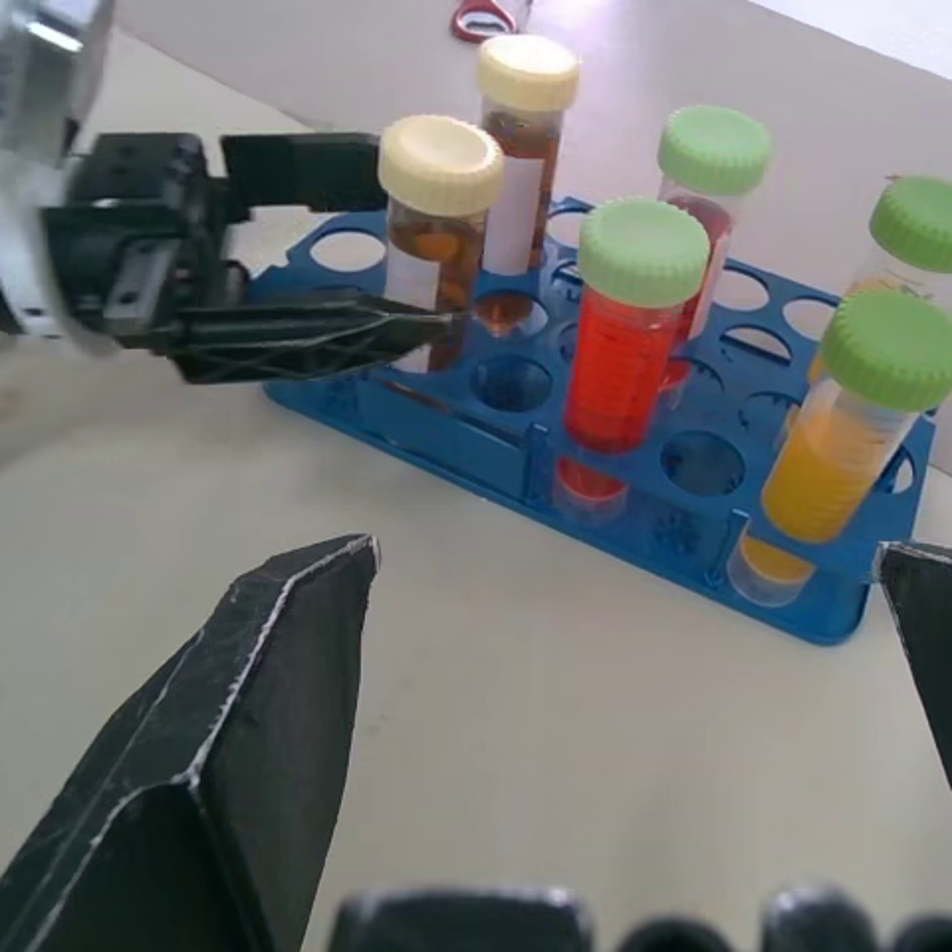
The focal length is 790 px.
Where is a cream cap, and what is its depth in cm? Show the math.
Position in the image: (441, 163)
Edge pixels: (379, 166), (502, 166)
Apparent size = 502 - 379 = 123 px
True size ≈ 3.5 cm
Depth = focal length * true size / apparent size = 790 * 3.5 / 123 = 22.5 cm
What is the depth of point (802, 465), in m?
0.229
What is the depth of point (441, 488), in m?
0.295
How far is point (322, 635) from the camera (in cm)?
8.0
